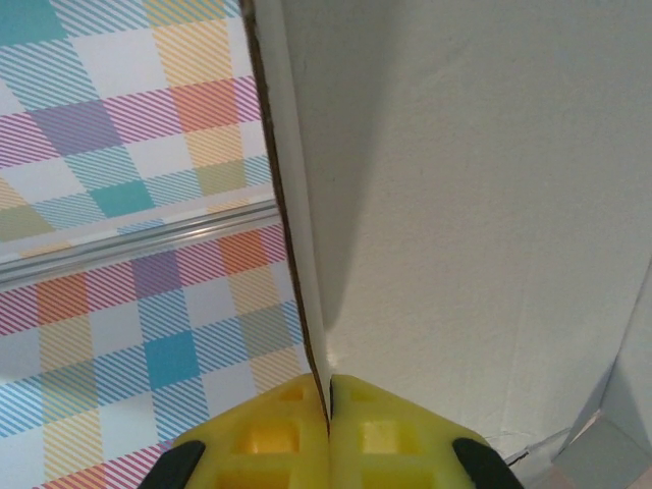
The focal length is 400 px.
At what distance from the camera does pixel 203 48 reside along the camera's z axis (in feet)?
1.643

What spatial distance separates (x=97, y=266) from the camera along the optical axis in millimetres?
788

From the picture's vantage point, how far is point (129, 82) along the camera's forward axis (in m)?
0.511

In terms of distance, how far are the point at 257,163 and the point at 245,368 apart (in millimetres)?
374

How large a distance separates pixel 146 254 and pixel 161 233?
0.052 m

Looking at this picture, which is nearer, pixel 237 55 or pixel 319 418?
pixel 319 418

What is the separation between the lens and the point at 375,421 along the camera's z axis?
7.1cm

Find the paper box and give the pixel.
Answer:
[479,204]

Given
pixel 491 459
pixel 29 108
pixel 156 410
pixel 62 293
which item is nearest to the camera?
pixel 491 459

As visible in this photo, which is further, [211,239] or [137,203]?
[211,239]

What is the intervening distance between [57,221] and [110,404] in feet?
1.088

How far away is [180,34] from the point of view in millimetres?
476

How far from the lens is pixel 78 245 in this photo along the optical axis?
30.47 inches

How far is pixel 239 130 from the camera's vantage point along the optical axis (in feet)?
2.128

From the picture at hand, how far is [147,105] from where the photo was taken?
1.804ft

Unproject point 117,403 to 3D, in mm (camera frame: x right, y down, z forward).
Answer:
(-350, 272, 683)

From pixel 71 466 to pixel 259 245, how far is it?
491 mm

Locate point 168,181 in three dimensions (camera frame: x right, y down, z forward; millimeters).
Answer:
(-268, -113, 700)
